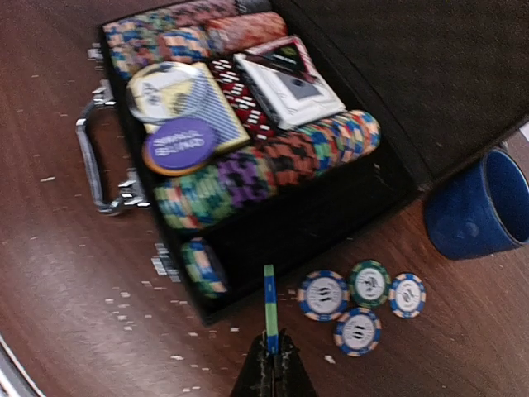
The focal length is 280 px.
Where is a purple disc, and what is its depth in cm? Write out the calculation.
Location: (183, 144)
Edge pixels: (147, 150), (215, 137)
Apparent size = √((215 − 147)² + (150 − 137)²) = 69 px
Actual size ≈ 4.6 cm
Distance from the camera = focal length × actual size / apparent size = 280 × 4.6 / 69 = 18.7 cm
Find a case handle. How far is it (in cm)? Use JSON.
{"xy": [131, 196], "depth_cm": 17.4}
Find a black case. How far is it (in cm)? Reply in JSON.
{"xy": [436, 68], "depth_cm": 19.3}
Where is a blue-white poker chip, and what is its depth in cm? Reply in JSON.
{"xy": [407, 291], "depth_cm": 21.3}
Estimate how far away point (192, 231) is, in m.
0.170
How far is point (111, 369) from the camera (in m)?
0.151
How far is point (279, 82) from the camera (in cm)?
22.9
